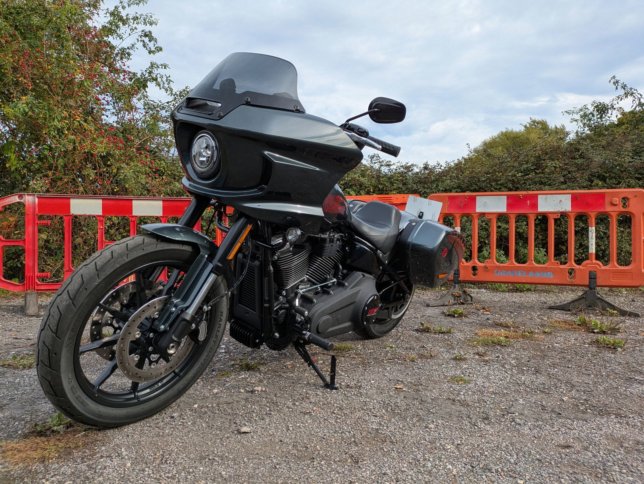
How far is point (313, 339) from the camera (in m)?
1.930
